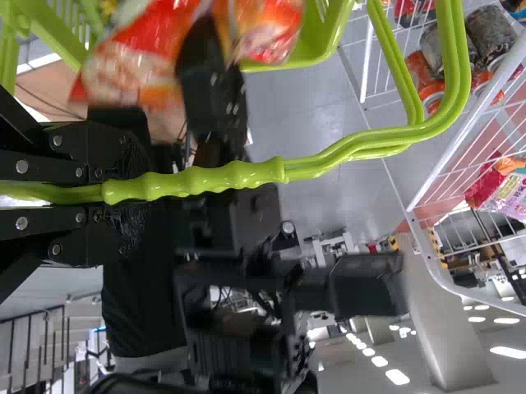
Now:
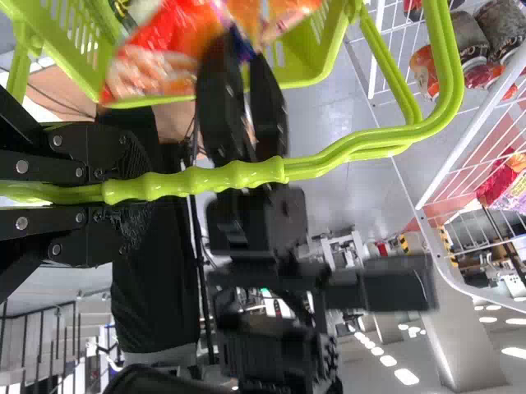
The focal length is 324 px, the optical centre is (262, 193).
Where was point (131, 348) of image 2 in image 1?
[122, 352]
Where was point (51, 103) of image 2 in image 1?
[40, 104]
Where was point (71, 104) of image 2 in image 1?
[61, 105]
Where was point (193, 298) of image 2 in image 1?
hidden
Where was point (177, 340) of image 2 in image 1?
[169, 343]
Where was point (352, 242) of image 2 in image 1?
[343, 244]
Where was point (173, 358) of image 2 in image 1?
[166, 362]
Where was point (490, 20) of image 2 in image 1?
[477, 27]
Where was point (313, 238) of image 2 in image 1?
[305, 240]
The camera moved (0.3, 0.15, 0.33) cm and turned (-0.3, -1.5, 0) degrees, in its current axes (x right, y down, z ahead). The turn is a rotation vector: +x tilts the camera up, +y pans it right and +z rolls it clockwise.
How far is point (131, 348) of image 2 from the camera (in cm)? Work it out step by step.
In image 1: (122, 352)
Lens distortion: small
Corrected for the turn = (122, 352) rotated by (0.3, 1.5, 0) degrees = (132, 348)
Disparity in x = 132 − 131 = 1 px, too small to triangulate
Depth by eye ≈ 107.3 cm
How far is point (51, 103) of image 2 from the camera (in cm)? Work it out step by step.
In image 1: (40, 104)
Lens distortion: small
Corrected for the turn = (40, 104) rotated by (0.3, 1.5, 0) degrees = (52, 104)
Disparity in x = 52 − 51 = 1 px, too small to triangulate
Depth by eye ≈ 124.5 cm
